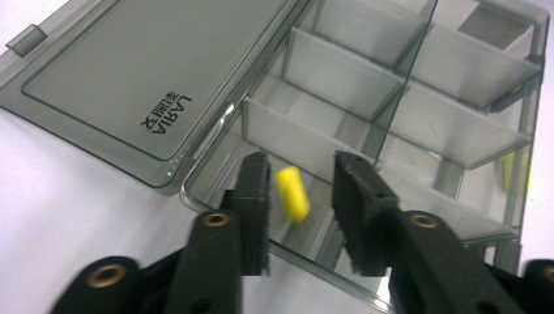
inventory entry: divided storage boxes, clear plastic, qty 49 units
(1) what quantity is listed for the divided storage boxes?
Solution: the entry lists 49 units.
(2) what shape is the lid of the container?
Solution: rectangular with rounded corners
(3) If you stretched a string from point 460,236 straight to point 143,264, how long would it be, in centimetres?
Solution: approximately 15.1 cm
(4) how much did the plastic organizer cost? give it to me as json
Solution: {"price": null, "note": "can't tell the price from the photo"}
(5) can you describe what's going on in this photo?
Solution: a black two-fingered gripper is reaching over an open, see-through plastic box that's split into compartments. there's a small yellow piece between the fingers, and the box sits on a pale surface with its lid flipped open to the left.
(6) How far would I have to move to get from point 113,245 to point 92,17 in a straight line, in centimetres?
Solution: approximately 14.8 cm
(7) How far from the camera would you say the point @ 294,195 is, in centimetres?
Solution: approximately 14.2 cm
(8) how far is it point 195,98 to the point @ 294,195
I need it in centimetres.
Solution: approximately 7.3 cm
